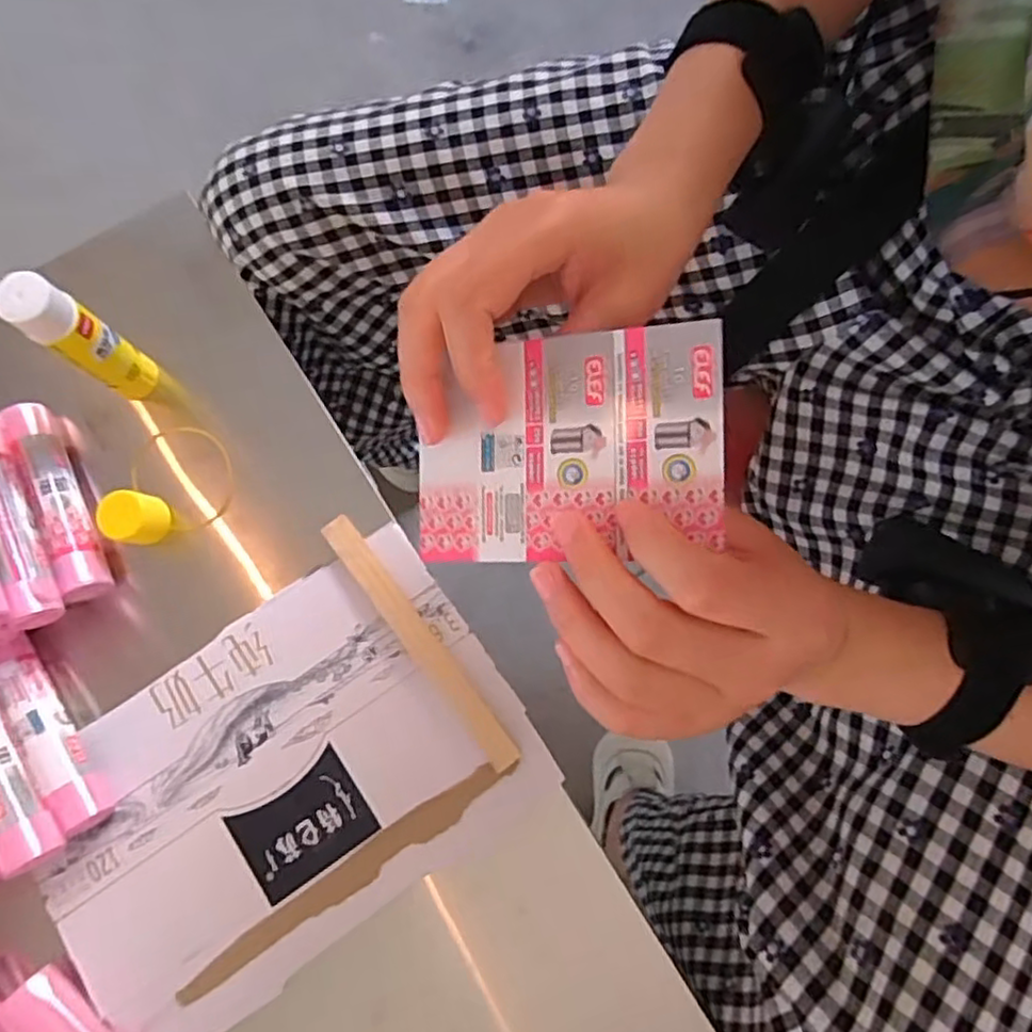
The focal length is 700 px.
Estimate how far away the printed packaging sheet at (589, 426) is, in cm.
24.7
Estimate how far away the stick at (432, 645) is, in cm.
40.6
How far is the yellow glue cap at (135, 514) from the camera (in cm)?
41.2
